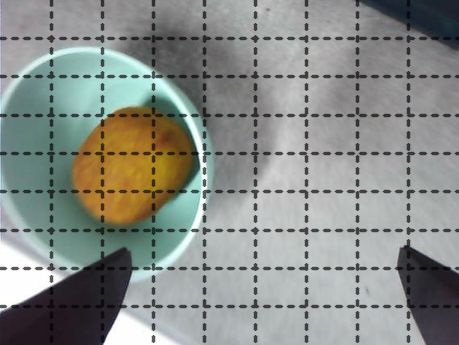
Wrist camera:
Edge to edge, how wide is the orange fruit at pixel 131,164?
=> 0.071 metres
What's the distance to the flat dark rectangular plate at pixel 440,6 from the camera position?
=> 0.189 metres
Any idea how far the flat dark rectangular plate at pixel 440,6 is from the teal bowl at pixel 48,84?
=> 0.209 metres
